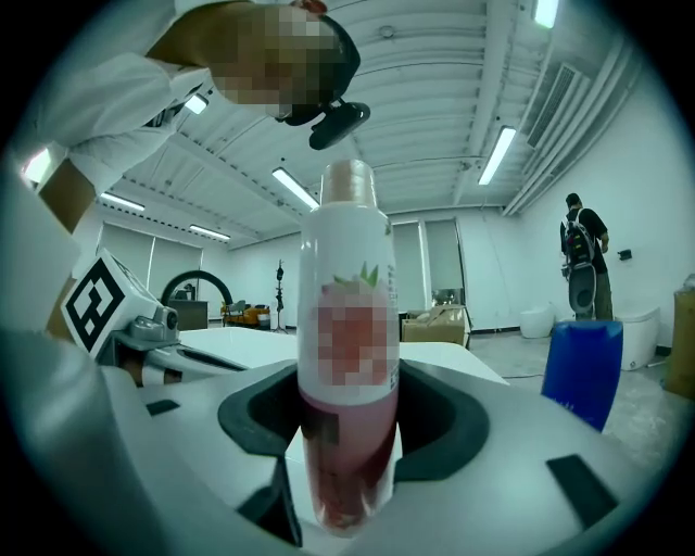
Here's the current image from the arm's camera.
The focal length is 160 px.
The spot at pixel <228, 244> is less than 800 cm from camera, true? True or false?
True
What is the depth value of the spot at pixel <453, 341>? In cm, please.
175.3
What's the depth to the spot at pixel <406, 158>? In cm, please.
219.0
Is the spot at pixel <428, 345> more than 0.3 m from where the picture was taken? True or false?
True
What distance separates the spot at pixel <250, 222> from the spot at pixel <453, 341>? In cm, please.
524.0
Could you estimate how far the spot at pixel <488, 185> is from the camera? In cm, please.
240.5
